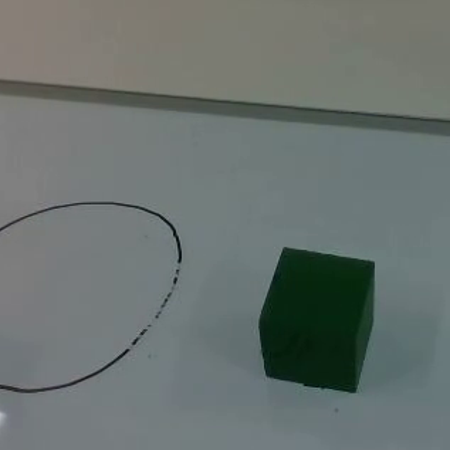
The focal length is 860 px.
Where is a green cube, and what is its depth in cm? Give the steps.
Pixel: (317, 311)
Opposite edges: (305, 385), (326, 255)
Span in pixels = √((326 - 305)² + (385 - 255)²) = 132 px
Real span ≈ 6.7 cm
Depth = focal length × real span / span in pixels = 860 × 6.7 / 132 = 43.7 cm
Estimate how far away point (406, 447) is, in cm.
41.4
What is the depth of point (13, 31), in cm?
67.0
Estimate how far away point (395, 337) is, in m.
0.460
